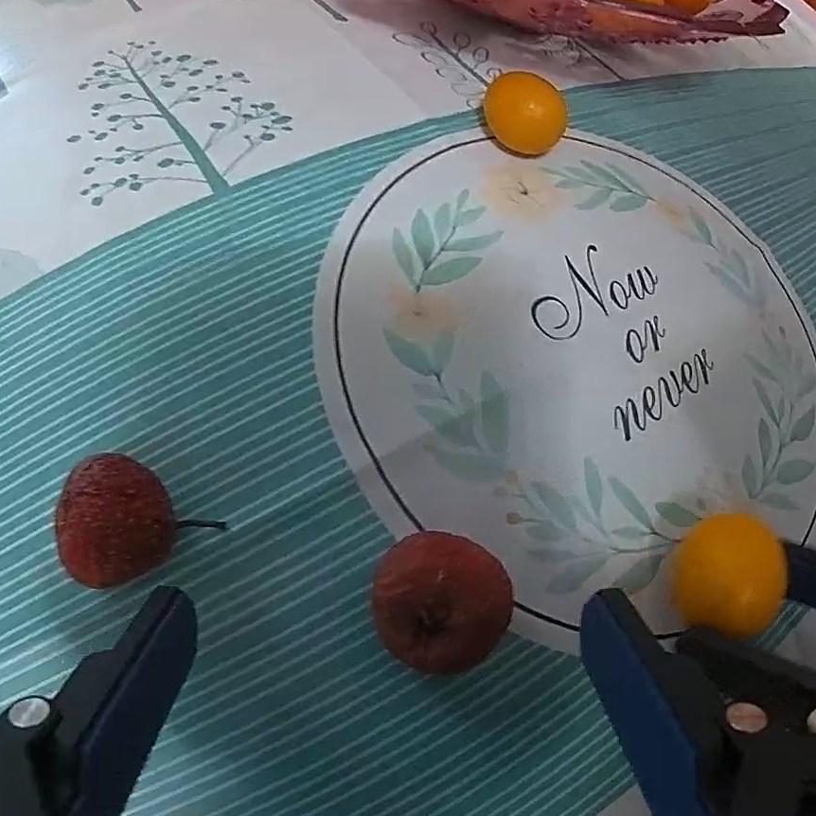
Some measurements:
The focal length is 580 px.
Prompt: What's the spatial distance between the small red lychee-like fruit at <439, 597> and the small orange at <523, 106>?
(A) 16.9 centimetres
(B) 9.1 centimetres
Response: A

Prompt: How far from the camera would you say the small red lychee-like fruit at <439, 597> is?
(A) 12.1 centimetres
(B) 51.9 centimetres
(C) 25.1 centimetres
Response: A

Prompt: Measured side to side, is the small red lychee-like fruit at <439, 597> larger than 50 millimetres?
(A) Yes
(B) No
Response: B

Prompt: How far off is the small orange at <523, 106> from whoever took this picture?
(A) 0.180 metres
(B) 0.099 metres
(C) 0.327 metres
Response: A

